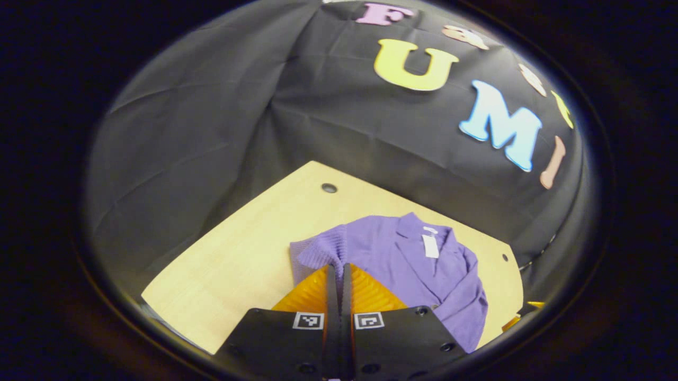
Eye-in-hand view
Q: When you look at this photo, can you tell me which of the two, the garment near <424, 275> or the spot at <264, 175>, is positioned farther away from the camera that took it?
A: the spot at <264, 175>
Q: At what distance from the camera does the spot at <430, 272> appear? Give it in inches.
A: 14.4 in
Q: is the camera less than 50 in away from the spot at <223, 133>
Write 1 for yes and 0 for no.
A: 1
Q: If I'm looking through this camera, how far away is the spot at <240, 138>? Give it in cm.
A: 79.0 cm
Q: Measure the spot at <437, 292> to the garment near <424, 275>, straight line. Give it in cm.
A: 7.0 cm
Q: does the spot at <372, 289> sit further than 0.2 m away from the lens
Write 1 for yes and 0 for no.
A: 0
